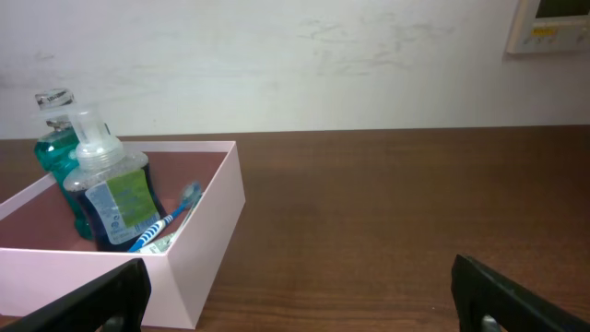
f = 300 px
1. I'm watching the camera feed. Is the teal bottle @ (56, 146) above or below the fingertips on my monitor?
Above
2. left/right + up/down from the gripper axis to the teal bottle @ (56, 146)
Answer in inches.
9.7 inches to the left, then 1.5 inches down
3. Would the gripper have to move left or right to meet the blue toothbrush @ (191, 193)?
Left
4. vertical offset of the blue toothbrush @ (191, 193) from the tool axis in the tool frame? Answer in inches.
5.0 inches down
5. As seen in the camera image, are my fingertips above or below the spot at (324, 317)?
Above
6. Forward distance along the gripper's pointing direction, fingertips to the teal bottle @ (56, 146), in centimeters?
21.4 centimeters
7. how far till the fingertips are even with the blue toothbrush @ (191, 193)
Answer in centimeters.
27.1 centimeters
